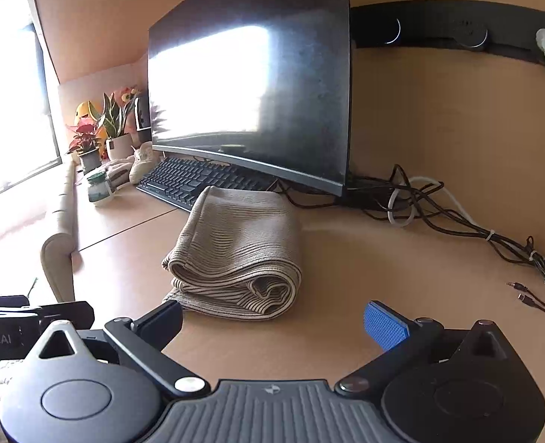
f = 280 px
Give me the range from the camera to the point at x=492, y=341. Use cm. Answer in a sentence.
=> The camera sees the point at x=492, y=341 at a depth of 6.5 centimeters.
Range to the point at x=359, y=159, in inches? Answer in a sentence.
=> In this image, the depth of the point at x=359, y=159 is roughly 20.5 inches.
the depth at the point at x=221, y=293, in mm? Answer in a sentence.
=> In camera coordinates, the point at x=221, y=293 has a depth of 288 millimeters.
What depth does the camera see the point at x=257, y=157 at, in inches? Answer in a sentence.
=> In this image, the depth of the point at x=257, y=157 is roughly 17.7 inches.
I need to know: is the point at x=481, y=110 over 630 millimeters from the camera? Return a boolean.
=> false
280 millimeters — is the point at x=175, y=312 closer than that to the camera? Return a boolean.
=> true
